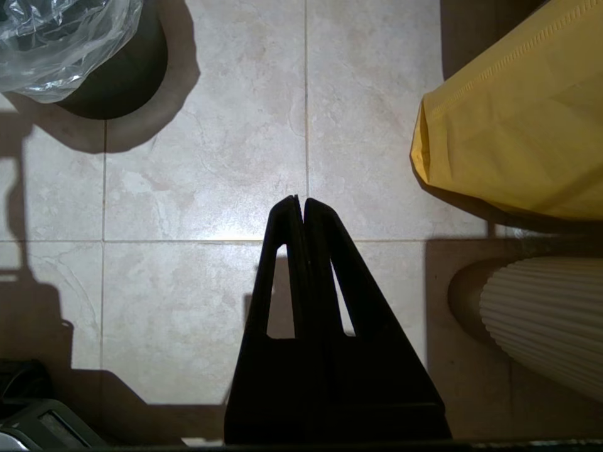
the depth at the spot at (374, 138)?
Approx. 62.9 cm.

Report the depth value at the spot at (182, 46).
Approx. 60.8 cm.

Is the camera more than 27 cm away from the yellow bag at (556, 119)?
Yes.

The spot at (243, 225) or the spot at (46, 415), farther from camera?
The spot at (243, 225).

